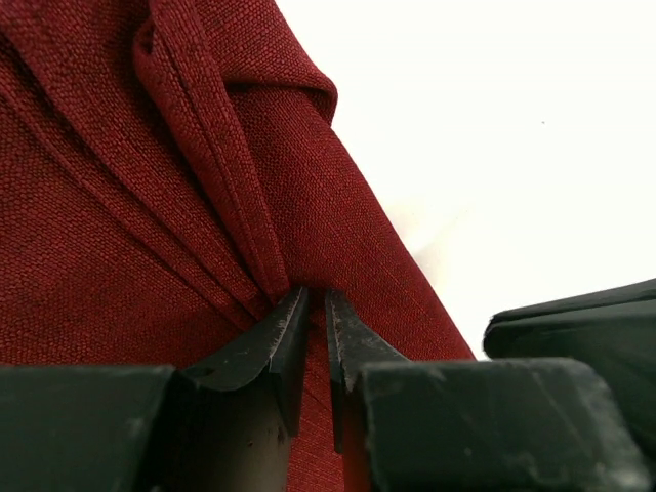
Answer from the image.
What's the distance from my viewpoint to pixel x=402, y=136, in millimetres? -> That's 169 millimetres.
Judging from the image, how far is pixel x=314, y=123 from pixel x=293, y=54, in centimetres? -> Close to 2.1 centimetres.
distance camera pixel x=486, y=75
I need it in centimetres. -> Its depth is about 19.2 centimetres.
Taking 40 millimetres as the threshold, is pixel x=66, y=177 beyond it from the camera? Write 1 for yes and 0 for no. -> 1
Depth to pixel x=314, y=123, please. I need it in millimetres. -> 126 millimetres from the camera.
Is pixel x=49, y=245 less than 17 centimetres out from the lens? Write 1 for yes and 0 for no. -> 1
